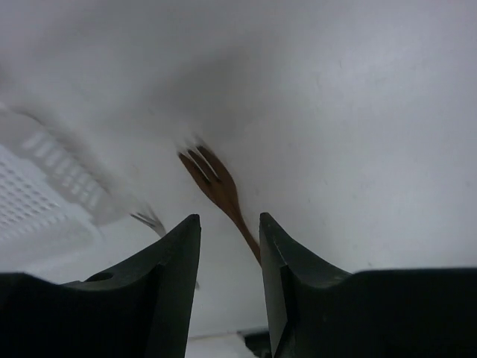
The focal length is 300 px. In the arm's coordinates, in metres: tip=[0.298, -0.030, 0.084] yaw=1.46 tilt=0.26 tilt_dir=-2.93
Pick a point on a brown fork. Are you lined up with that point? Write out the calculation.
Brown fork: pixel (207, 171)
Going straight down, the gripper lands at: (239, 157)
Gap right in the picture ≈ -0.022 m
Gap up in the picture ≈ -0.010 m
Picture right, in the arm's axes = (cos(yaw), sin(yaw)) = (cos(1.46), sin(1.46)) = (0.111, 0.994)
Picture up, in the arm's axes = (-sin(yaw), cos(yaw)) = (-0.994, 0.111)
Move = gap right × picture right + gap up × picture up = -0.022 × (0.111, 0.994) + (-0.010) × (-0.994, 0.111) = (0.007, -0.023) m
Target = tip + move = (0.298, -0.030) + (0.007, -0.023) = (0.305, -0.053) m
Distance to move = √(0.007² + (-0.023)²) = 0.024 m
Lined up (within 0.02 m)? 0.024 ≥ 0.02, so no
